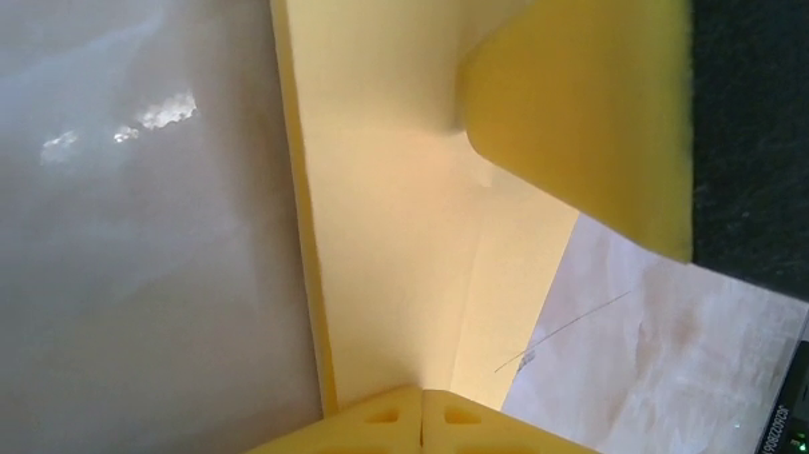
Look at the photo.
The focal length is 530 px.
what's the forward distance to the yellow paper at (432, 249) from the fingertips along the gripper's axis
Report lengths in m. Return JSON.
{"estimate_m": 0.014}
